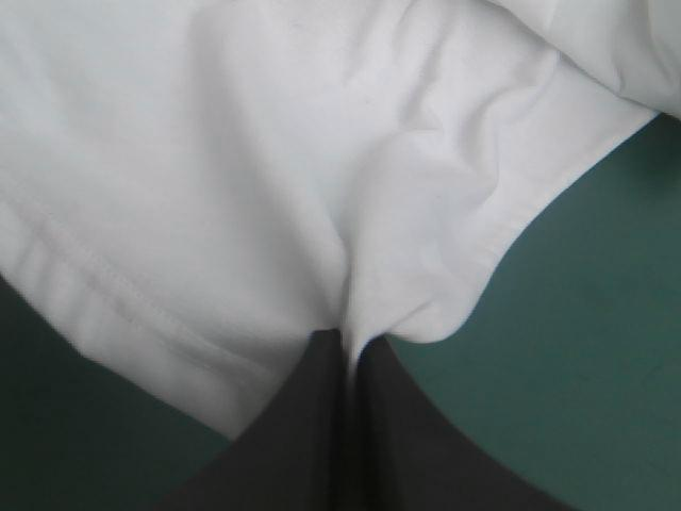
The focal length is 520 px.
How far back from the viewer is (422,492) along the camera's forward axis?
6.2 centimetres

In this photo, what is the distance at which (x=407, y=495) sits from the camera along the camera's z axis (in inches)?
2.42

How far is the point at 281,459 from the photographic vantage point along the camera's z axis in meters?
0.07

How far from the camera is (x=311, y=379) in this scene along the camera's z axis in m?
0.10

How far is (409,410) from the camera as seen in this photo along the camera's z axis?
0.09 m

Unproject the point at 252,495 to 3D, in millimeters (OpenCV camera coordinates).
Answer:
(-10, 31, 62)

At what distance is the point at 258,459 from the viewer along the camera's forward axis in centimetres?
7.1

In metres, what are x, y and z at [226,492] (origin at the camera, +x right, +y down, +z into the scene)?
(-0.013, 0.031, 0.062)

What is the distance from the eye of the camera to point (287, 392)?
90 mm

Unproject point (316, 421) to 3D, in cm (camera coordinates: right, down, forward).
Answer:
(-0.4, 3.0, 8.2)

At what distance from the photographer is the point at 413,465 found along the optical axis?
2.72 inches

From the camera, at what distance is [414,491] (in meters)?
0.06
